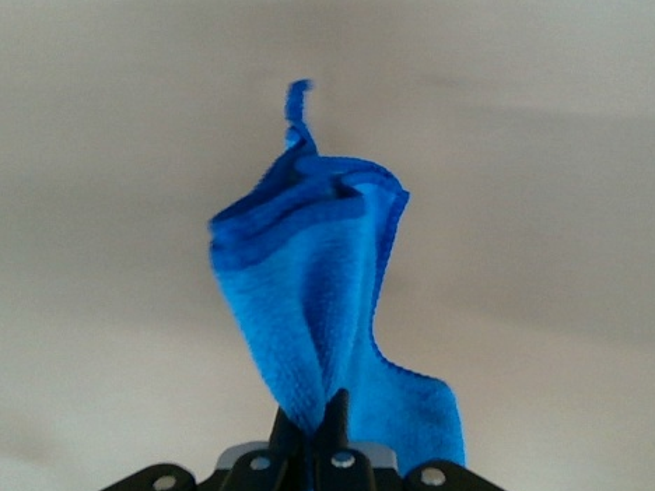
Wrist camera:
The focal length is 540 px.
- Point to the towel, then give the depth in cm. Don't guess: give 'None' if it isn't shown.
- [314, 288], 21.4 centimeters
